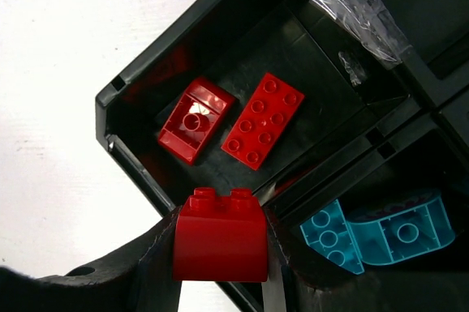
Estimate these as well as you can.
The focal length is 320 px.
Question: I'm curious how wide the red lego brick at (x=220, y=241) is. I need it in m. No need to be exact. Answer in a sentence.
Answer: For the red lego brick at (x=220, y=241), the width is 0.03 m.

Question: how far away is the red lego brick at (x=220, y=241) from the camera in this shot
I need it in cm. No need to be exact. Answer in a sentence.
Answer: Relative to the camera, the red lego brick at (x=220, y=241) sits at a depth of 11 cm.

